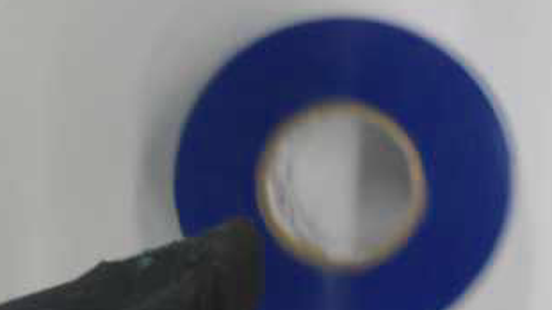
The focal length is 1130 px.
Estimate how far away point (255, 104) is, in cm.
23.8
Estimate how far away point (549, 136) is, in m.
0.26
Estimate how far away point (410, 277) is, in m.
0.24
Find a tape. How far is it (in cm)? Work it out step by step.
Pixel: (340, 289)
Edge pixels: (244, 50), (452, 303)
Apparent size = √((452 - 244)² + (303 - 50)²) = 328 px
Real size ≈ 6.9 cm
Distance from the camera = focal length · real size / apparent size = 1130 · 6.9 / 328 = 23.8 cm
